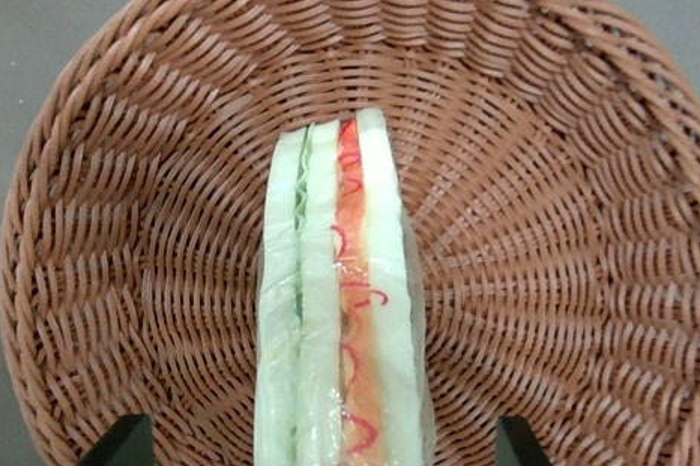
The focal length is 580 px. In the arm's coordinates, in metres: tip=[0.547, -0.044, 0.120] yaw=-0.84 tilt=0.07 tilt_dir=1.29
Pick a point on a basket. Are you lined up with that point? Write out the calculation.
Basket: pixel (564, 247)
Going straight down, the gripper lands at: (328, 424)
Error right in the image: about 0.094 m
Error up in the image: about 0.036 m
Image right, in the arm's axes = (cos(yaw), sin(yaw)) = (cos(-0.84), sin(-0.84)) = (0.667, -0.745)
Image up, in the arm's axes = (-sin(yaw), cos(yaw)) = (0.745, 0.667)
Move = error right * image right + error up * image up = 0.094 * (0.667, -0.745) + 0.036 * (0.745, 0.667) = (0.090, -0.046) m
New position = tip + move = (0.547, -0.044) + (0.090, -0.046) = (0.637, -0.090) m
Distance to move = sqrt(0.090^2 + (-0.046)^2) = 0.101 m
Lined up (within 0.02 m)? 0.101 >= 0.02, so no
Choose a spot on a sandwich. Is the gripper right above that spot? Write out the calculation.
Sandwich: pixel (340, 351)
Going straight down, the gripper lands at: (328, 424)
Error right in the image: about 0.003 m
Error up in the image: about 0.018 m
Image right, in the arm's axes = (cos(yaw), sin(yaw)) = (cos(-0.84), sin(-0.84)) = (0.667, -0.745)
Image up, in the arm's axes = (-sin(yaw), cos(yaw)) = (0.745, 0.667)
Move = error right * image right + error up * image up = 0.003 * (0.667, -0.745) + 0.018 * (0.745, 0.667) = (0.015, 0.010) m
New position = tip + move = (0.547, -0.044) + (0.015, 0.010) = (0.562, -0.034) m
Distance to move = sqrt(0.015^2 + 0.010^2) = 0.018 m
Lined up (within 0.02 m)? 0.018 < 0.02, so yes
